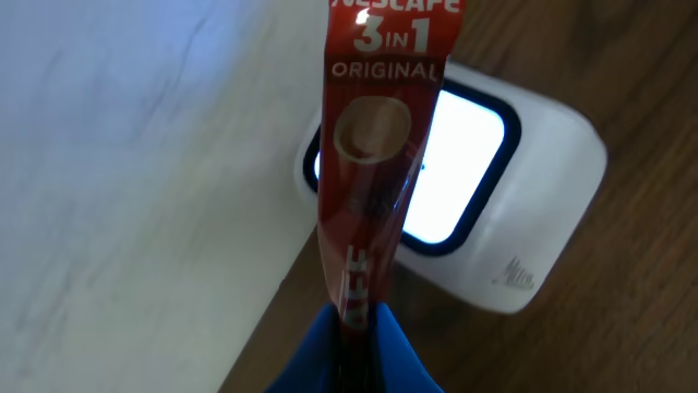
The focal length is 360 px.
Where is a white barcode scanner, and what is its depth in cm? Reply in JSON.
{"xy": [515, 164], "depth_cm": 14.3}
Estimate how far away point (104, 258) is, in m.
0.196
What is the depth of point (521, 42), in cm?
22.2
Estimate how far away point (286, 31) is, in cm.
19.7
